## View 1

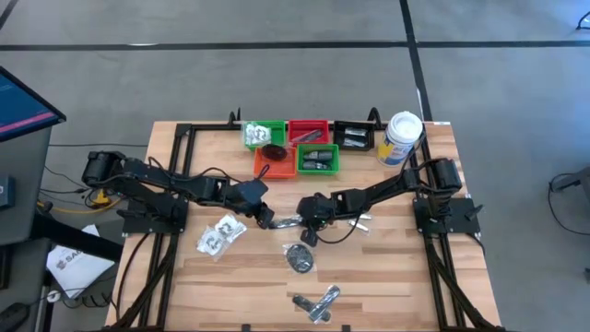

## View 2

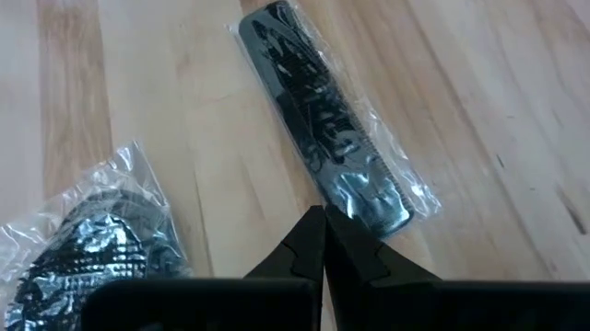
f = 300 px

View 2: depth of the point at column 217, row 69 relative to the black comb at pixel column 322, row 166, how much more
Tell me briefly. 25 mm behind.
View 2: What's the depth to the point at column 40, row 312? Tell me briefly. The depth is 133 mm.
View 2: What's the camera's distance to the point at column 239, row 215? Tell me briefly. It's 131 mm away.
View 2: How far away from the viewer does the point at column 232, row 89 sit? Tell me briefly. It's about 148 mm away.
